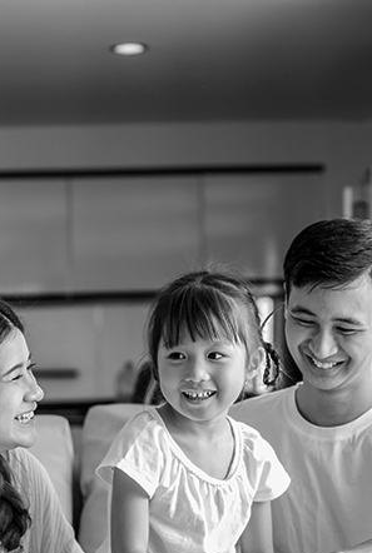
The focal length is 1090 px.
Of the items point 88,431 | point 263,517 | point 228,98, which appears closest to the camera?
point 263,517

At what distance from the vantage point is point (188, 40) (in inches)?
215

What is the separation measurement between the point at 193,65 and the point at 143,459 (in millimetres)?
4524

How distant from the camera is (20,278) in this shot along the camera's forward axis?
23.7ft

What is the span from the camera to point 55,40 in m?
5.37

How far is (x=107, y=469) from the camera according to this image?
1619mm

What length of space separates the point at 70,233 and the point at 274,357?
5.49 m

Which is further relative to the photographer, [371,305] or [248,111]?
[248,111]

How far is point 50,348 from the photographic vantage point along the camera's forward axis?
7.19 m

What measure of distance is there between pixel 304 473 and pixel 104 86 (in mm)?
4726

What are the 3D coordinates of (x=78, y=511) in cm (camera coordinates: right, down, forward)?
(-28, 62, 285)

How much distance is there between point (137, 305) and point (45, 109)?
1412 millimetres

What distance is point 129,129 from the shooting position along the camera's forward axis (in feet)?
24.4

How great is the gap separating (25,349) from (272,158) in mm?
5887

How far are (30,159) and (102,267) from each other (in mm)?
881

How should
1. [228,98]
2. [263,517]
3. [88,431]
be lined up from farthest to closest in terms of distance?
[228,98] > [88,431] > [263,517]

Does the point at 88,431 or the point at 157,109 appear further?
the point at 157,109

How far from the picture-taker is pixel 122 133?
7423 millimetres

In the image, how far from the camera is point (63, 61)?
574cm

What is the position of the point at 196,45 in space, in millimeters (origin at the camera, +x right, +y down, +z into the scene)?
(49, -1158, 5552)

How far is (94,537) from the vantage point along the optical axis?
8.76 ft

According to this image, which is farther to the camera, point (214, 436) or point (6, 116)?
point (6, 116)

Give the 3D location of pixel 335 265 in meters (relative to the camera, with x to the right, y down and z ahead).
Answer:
(0.24, -0.02, 1.79)
